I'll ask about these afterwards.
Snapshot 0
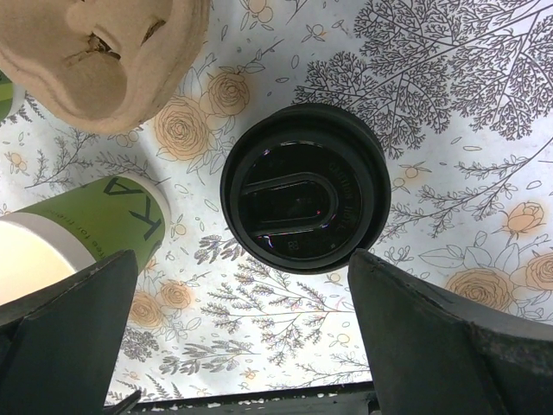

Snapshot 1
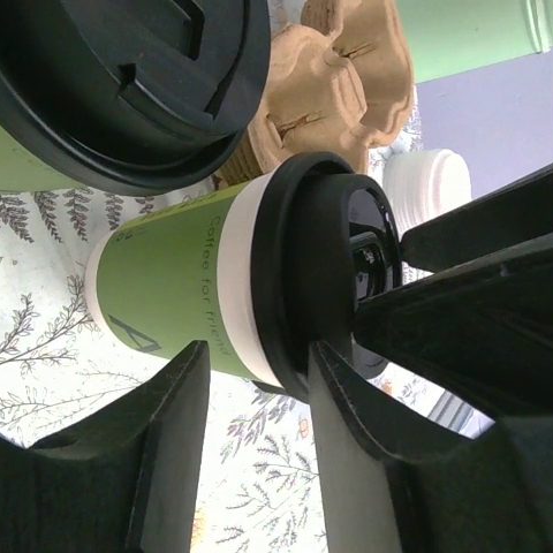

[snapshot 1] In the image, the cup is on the left.
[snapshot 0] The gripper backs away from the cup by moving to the right.
